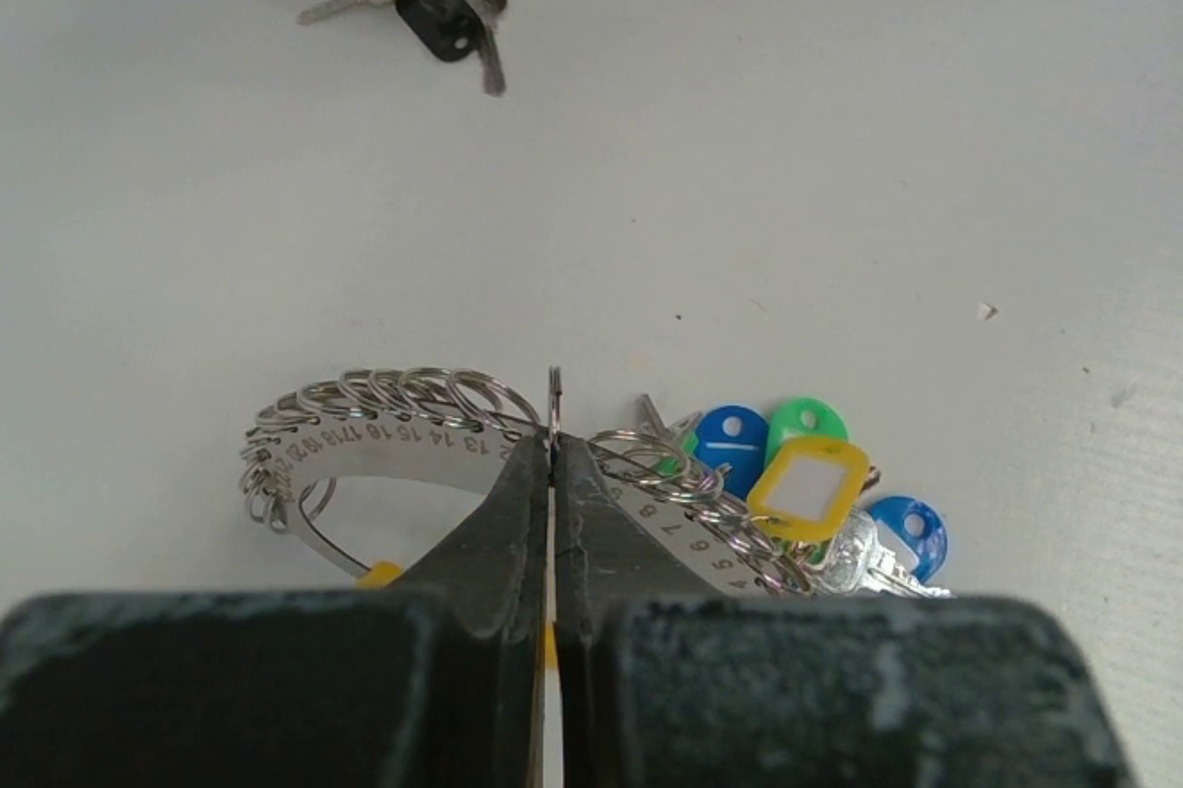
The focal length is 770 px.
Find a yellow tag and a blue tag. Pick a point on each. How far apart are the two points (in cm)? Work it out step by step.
Yellow tag: pixel (806, 488), depth ≈ 19.5 cm
Blue tag: pixel (896, 510), depth ≈ 19.9 cm
Gap across the image ≈ 2.5 cm
Depth gap = 19.9 - 19.5 = 0.4 cm
Straight-line distance = sqrt(gap across the image^2 + depth gap^2) = sqrt(2.5^2 + 0.4^2) = 2.5 cm
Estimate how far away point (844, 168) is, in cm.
23.6
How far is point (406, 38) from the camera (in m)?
0.296
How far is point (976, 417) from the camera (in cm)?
20.6
